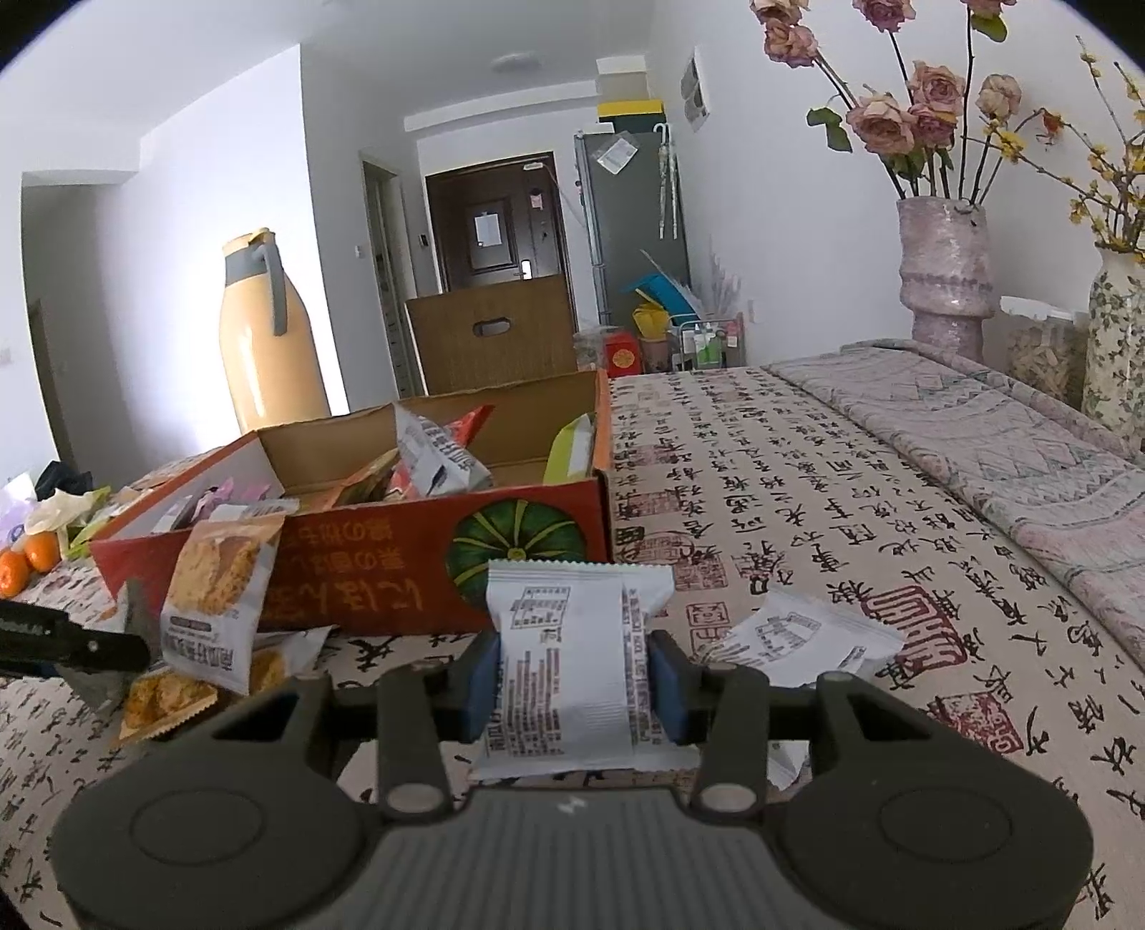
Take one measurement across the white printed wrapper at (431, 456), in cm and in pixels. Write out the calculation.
Physical size ≈ 2.5 cm
Endpoints: (410, 478), (451, 436)
Size in pixels = sqrt((451 - 410)^2 + (478 - 436)^2) = 59 px
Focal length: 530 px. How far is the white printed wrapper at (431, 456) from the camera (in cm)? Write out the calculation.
Depth = focal length * physical size / size in pixels = 530 * 2.5 / 59 = 22.5 cm
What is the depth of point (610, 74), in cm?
276.2
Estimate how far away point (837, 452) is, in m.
0.374
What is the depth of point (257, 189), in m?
2.149
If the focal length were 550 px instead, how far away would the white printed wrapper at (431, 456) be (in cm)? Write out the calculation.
Depth = focal length * physical size / size in pixels = 550 * 2.5 / 59 = 23.3 cm
